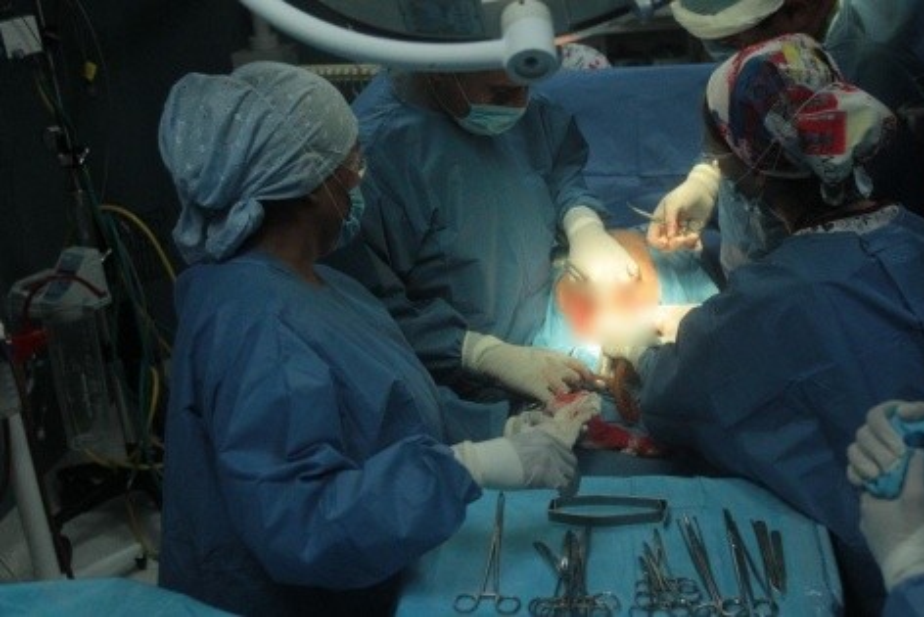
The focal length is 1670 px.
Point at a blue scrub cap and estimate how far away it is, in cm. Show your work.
Location: (247, 149)
Opposite edges: (173, 232), (325, 81)
Size in pixels = sqrt((325 - 173)^2 + (232 - 81)^2) = 214 px
Physical size ≈ 30.5 cm
Distance from the camera = focal length * physical size / size in pixels = 1670 * 30.5 / 214 = 238.0 cm
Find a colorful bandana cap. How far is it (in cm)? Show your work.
Location: (797, 112)
Opposite edges: (713, 73), (876, 151)
Size in pixels = sqrt((876 - 713)^2 + (151 - 73)^2) = 181 px
Physical size ≈ 27.4 cm
Distance from the camera = focal length * physical size / size in pixels = 1670 * 27.4 / 181 = 252.8 cm
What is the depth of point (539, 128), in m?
3.334
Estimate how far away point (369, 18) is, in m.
1.997
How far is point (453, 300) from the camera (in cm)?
307.6
